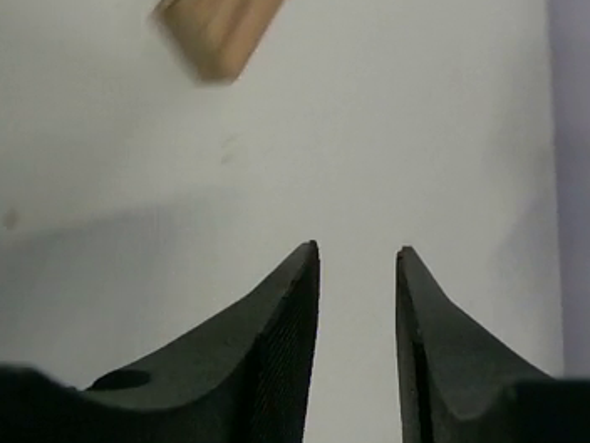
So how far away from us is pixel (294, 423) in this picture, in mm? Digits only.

127

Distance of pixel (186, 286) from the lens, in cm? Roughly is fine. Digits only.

24

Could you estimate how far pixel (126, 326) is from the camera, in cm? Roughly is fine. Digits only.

22

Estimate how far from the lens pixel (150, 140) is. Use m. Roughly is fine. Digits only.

0.23

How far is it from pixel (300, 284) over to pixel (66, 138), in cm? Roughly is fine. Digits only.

11

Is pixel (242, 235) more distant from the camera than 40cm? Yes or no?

No

